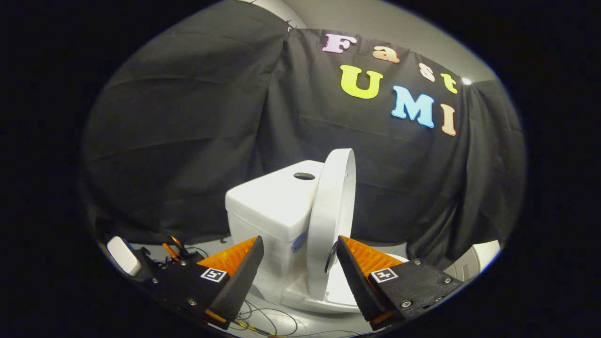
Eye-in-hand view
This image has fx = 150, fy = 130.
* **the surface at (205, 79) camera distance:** 0.534 m.
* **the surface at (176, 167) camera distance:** 0.572 m.
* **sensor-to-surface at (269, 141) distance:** 1.030 m.
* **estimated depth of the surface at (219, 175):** 0.805 m.
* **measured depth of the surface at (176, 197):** 0.589 m.
